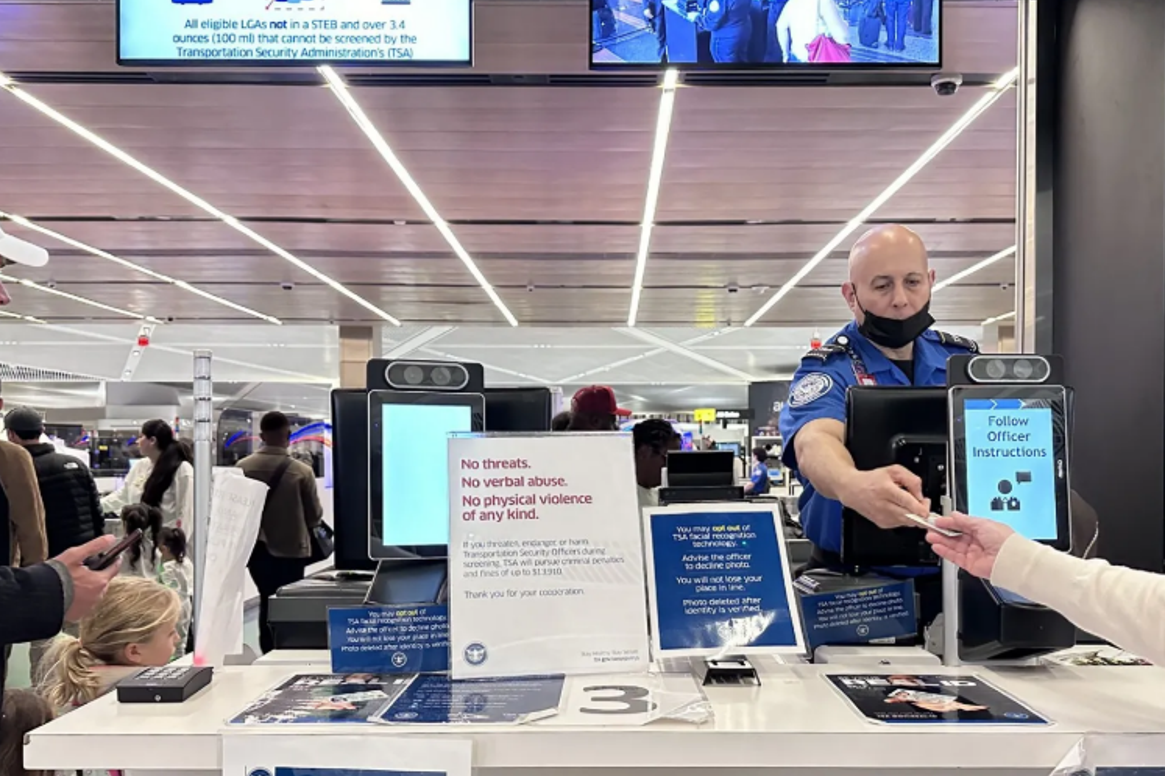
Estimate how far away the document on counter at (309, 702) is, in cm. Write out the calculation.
Edge pixels: (229, 724), (412, 675)
Physical span: about 27.2 cm
Span in pixels = sqrt((412 - 229)^2 + (724 - 675)^2) = 189 px
Focal length: about 960 px
Distance = focal length * physical span / span in pixels = 960 * 27.2 / 189 = 138.2 cm
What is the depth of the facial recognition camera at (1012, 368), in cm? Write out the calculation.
Edge pixels: (947, 370), (1063, 368)
Physical span: about 20.0 cm
Span in pixels = sqrt((1063 - 947)^2 + (370 - 368)^2) = 116 px
Distance = focal length * physical span / span in pixels = 960 * 20.0 / 116 = 165.5 cm
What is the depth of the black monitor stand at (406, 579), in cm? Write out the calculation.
Edge pixels: (371, 582), (446, 581)
Physical span: about 13.2 cm
Span in pixels = sqrt((446 - 371)^2 + (582 - 581)^2) = 75 px
Distance = focal length * physical span / span in pixels = 960 * 13.2 / 75 = 169.0 cm
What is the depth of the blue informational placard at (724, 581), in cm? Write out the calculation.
Edge pixels: (647, 582), (792, 582)
Physical span: about 23.1 cm
Span in pixels = 792 - 647 = 145 px
Distance = focal length * physical span / span in pixels = 960 * 23.1 / 145 = 152.9 cm
